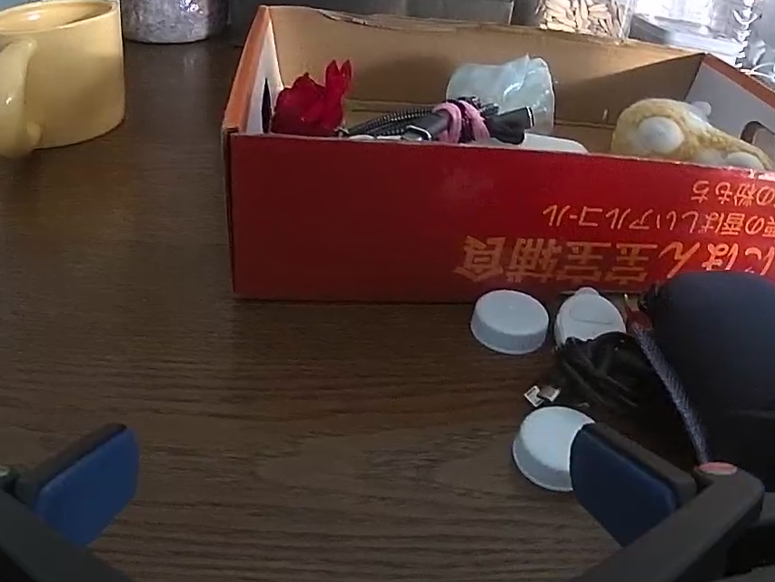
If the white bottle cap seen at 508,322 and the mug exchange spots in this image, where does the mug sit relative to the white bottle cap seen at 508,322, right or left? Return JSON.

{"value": "right"}

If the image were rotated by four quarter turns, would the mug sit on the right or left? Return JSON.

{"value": "left"}

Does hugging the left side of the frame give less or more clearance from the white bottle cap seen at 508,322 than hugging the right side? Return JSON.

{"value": "more"}

